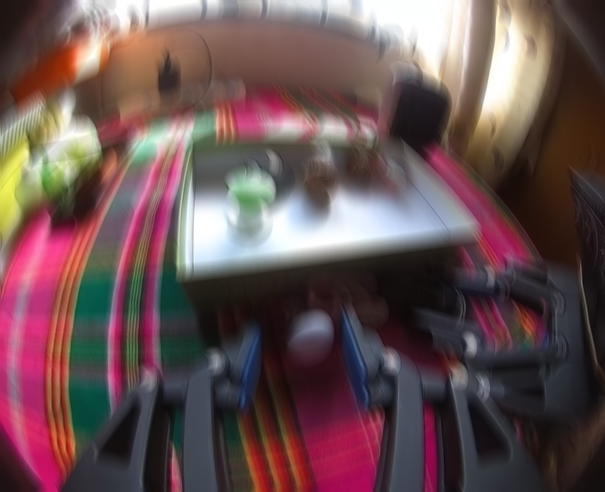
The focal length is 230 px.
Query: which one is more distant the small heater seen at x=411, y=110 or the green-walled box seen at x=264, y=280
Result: The small heater
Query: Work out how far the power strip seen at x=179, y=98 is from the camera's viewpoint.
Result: 30.5 cm
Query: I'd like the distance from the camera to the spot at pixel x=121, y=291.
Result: 11.9 cm
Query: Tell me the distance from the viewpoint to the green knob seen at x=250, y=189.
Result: 14.5 cm
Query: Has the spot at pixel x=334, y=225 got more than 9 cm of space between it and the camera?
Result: Yes
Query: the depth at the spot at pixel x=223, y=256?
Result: 14.8 cm
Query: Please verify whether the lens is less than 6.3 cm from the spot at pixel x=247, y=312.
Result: No
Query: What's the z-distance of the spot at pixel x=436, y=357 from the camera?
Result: 12.9 cm
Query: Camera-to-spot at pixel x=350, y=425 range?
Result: 9.9 cm
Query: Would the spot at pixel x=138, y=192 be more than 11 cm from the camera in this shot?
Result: Yes
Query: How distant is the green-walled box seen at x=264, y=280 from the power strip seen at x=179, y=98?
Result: 40.4 cm
